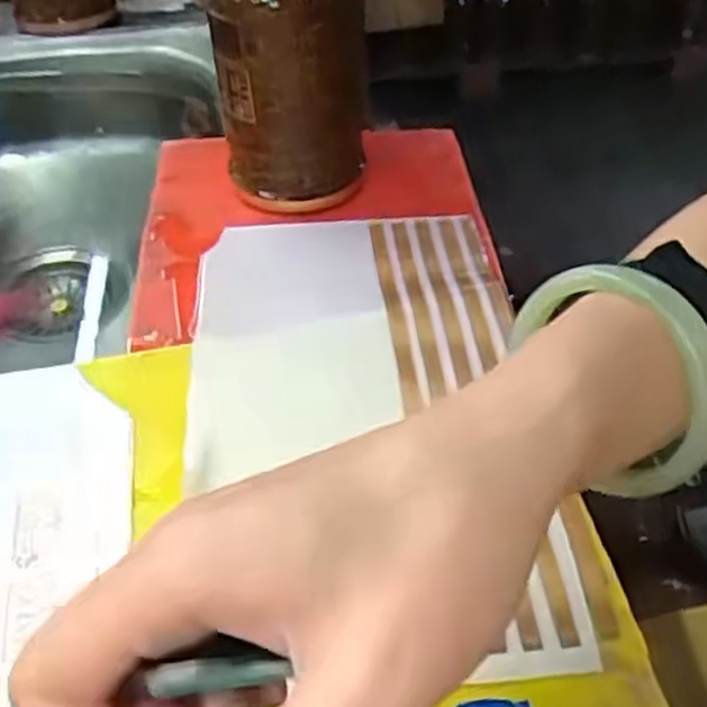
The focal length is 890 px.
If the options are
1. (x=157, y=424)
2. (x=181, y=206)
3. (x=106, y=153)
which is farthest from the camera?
(x=106, y=153)

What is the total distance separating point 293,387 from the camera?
0.453m

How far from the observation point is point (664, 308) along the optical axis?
268mm

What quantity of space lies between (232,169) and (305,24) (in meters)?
0.111

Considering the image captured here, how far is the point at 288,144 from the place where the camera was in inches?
21.16

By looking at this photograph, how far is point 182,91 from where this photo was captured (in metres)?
0.790

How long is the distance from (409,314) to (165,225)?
18.3 cm

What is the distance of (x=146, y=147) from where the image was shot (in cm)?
76.0

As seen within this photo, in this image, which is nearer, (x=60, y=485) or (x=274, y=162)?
(x=60, y=485)

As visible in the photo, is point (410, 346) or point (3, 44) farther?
point (3, 44)

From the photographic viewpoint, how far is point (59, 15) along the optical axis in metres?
0.800

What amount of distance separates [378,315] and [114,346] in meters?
0.211

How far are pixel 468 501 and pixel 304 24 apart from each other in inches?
15.07

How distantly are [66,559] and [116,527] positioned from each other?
0.079 ft

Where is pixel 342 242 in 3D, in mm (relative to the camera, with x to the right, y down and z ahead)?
(-7, -71, 567)

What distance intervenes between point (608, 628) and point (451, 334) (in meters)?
0.178

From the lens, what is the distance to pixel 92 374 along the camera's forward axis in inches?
18.19

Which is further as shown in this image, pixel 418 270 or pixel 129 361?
pixel 418 270

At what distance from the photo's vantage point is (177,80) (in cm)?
77.8

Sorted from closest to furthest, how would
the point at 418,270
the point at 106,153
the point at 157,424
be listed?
the point at 157,424, the point at 418,270, the point at 106,153

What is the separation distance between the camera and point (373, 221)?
1.861 feet

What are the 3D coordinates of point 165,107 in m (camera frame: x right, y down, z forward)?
(-0.173, -0.227, 0.814)

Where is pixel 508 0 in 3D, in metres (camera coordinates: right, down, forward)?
(0.373, -0.850, 2.112)
